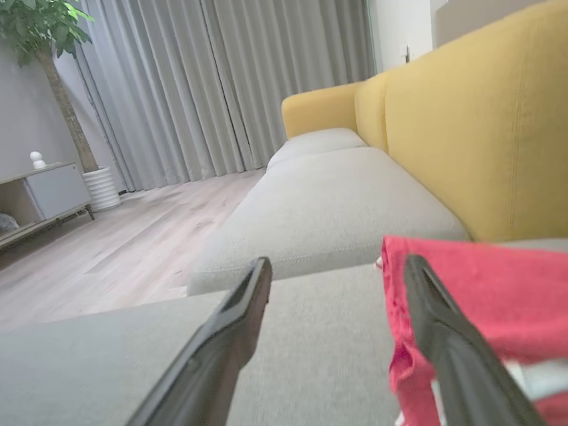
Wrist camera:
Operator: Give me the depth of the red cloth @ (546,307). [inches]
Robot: 7.3 inches.
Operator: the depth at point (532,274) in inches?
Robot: Around 8.2 inches.
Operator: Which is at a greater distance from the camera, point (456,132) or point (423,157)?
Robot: I think point (423,157).
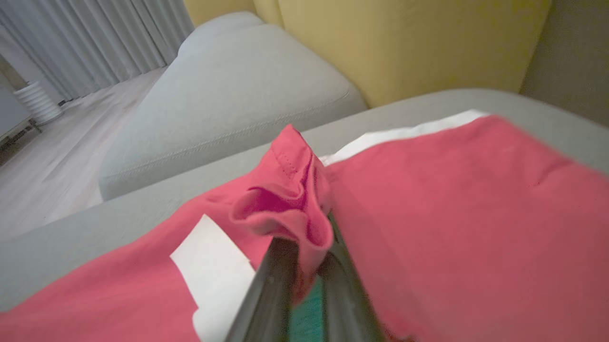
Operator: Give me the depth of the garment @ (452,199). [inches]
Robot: 5.1 inches.
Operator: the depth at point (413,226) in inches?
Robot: Around 4.8 inches.
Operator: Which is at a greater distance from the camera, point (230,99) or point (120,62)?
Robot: I think point (120,62).
